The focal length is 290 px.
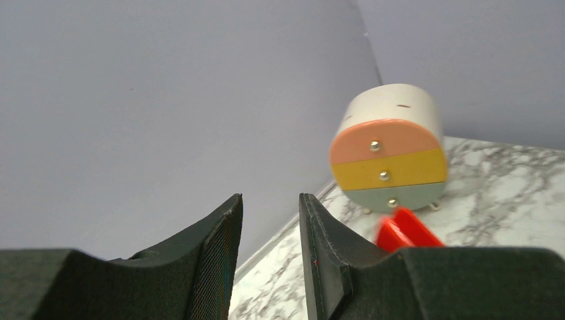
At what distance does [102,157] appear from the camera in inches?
21.18

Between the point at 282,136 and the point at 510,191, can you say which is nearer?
the point at 510,191

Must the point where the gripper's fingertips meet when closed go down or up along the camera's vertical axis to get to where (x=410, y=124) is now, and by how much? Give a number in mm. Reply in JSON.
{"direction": "up", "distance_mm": 89}

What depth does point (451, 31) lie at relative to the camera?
0.665 m

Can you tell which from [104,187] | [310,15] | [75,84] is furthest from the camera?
[310,15]

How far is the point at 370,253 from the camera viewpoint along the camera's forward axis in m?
0.074

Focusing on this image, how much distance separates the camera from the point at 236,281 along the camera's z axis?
723 mm

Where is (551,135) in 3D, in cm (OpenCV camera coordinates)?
(60.4, -6.5, 64.7)

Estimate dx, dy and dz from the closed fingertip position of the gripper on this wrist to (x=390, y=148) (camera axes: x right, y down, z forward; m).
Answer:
(0.211, -0.048, 0.406)

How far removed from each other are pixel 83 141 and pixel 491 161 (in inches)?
33.90

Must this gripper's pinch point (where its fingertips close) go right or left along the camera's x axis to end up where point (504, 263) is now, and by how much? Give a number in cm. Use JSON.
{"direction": "right", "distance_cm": 3.2}

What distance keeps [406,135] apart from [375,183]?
0.133m

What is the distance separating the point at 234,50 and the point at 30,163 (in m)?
0.433

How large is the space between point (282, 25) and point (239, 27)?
0.113 metres

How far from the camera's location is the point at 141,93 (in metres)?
0.553

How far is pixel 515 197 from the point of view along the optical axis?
57.2cm

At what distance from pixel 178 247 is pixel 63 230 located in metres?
0.595

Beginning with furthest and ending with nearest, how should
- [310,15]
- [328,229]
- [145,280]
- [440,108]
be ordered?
[440,108] > [310,15] > [328,229] > [145,280]

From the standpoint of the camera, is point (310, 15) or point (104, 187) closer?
point (104, 187)

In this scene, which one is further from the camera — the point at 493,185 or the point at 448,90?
the point at 448,90

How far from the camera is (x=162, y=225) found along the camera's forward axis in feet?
2.062

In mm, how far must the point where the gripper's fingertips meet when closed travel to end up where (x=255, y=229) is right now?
645

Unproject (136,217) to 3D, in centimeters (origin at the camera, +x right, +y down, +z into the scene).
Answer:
(-30.9, 11.0, 59.5)

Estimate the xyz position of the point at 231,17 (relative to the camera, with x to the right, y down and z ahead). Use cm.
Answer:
(-11.6, -31.5, 61.8)

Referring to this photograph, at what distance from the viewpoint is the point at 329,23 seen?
76.4 cm

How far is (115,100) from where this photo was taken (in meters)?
0.531

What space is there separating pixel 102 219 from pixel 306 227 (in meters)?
0.580
